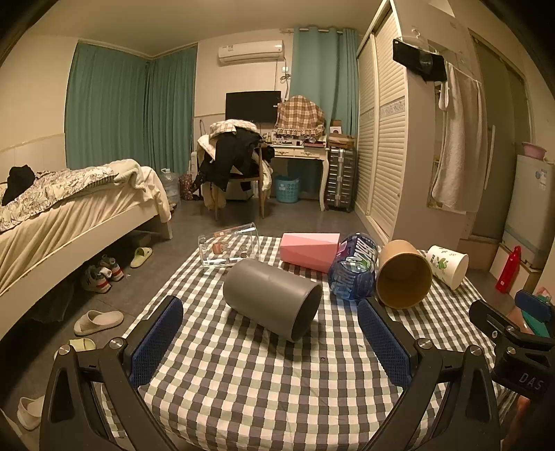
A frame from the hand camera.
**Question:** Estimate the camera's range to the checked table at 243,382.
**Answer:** Maybe 168 mm.

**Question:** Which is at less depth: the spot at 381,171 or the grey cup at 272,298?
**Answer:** The grey cup at 272,298.

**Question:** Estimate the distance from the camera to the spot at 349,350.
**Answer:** Roughly 203 mm.

